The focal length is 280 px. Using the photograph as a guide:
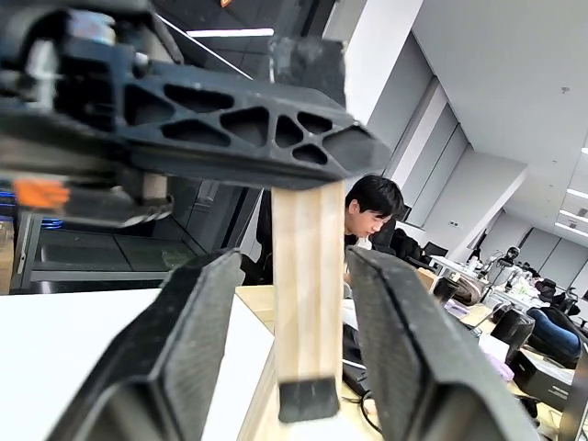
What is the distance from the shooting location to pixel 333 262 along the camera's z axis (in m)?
0.090

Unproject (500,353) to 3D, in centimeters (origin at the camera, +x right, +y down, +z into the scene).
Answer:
(67.6, 38.2, 91.3)

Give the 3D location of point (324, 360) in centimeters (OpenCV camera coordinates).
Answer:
(1.2, 4.8, 10.9)

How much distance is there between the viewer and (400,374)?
0.199 ft

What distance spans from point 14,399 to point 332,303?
1.306 ft

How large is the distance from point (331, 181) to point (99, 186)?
7.2 cm

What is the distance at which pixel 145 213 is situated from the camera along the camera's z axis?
9.4 centimetres

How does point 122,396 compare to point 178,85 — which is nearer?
point 122,396

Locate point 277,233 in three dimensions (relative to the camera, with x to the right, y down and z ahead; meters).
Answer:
(-0.005, -0.001, 0.088)

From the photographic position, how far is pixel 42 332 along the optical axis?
379mm

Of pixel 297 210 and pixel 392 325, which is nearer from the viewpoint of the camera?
pixel 392 325

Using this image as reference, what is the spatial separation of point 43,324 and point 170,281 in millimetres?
466

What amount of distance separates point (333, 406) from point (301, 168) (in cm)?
9.1

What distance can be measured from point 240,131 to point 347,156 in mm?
36

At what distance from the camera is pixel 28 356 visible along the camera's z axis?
339 millimetres

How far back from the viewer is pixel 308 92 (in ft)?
0.299

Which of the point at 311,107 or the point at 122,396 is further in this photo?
the point at 311,107

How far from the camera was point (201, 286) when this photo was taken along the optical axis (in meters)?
0.069

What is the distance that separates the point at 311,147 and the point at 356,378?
57.2 cm

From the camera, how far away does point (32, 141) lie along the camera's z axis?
7.6 cm

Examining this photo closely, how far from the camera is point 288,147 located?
84 mm
